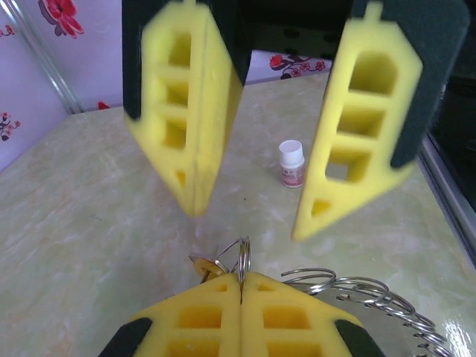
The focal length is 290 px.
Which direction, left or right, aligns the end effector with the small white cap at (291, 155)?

Right

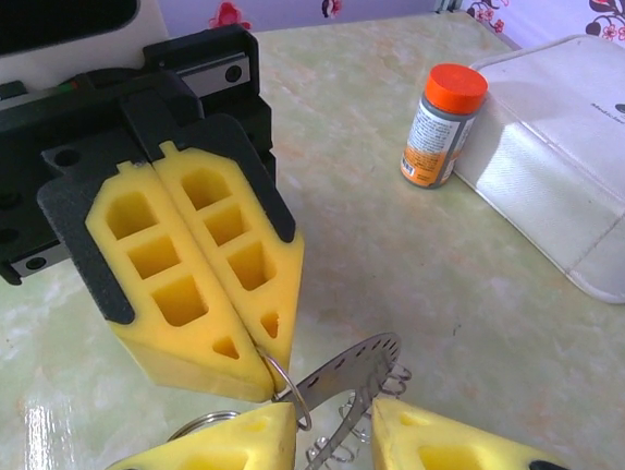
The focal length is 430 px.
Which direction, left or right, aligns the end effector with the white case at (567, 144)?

Right

